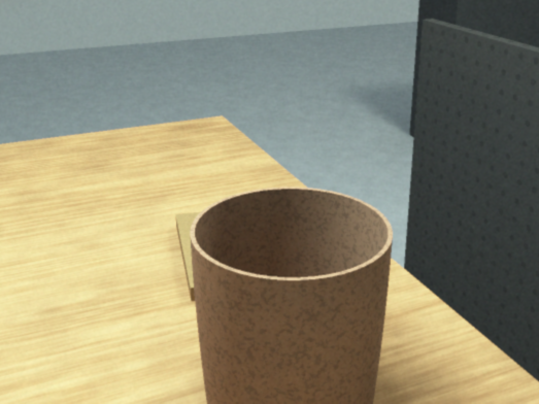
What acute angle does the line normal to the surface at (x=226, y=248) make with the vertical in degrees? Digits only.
88

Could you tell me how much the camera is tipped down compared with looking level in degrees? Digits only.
25

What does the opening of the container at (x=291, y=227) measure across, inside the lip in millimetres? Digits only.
116

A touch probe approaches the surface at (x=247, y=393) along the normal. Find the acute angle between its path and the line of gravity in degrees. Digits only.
87

